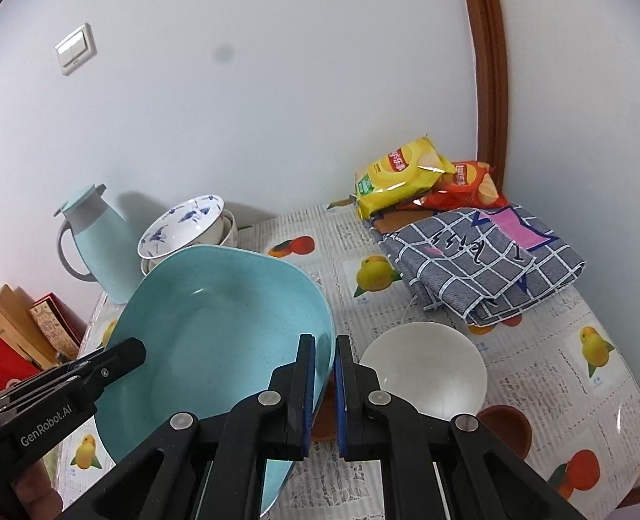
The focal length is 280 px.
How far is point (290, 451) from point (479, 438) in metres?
0.051

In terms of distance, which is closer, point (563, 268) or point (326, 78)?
point (563, 268)

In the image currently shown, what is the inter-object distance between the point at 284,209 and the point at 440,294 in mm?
396

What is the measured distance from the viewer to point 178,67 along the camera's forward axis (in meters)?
0.375

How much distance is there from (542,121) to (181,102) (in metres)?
0.692

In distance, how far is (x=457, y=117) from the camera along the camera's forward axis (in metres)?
0.528

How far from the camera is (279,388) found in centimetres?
8.5

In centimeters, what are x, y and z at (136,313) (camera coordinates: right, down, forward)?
(-12.2, 3.4, 15.7)

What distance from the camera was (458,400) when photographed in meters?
0.227

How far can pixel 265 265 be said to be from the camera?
0.156 m

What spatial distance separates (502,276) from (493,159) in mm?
406

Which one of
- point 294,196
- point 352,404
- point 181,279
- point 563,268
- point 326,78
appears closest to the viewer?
point 352,404

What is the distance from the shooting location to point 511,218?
1.228ft

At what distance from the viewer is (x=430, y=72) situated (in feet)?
1.503

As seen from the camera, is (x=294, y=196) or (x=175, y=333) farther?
(x=294, y=196)

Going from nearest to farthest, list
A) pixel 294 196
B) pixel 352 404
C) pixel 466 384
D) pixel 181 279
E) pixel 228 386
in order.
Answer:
pixel 352 404
pixel 228 386
pixel 181 279
pixel 466 384
pixel 294 196

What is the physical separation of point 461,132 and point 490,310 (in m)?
0.458

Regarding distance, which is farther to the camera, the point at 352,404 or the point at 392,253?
the point at 392,253

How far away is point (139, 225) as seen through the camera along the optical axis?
541 millimetres

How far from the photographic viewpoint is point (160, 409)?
0.462ft

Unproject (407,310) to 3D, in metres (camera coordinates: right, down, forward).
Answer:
(0.114, 0.065, 0.351)

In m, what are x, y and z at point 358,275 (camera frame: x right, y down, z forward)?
(0.056, 0.023, 0.412)

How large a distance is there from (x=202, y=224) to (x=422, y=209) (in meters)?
0.427
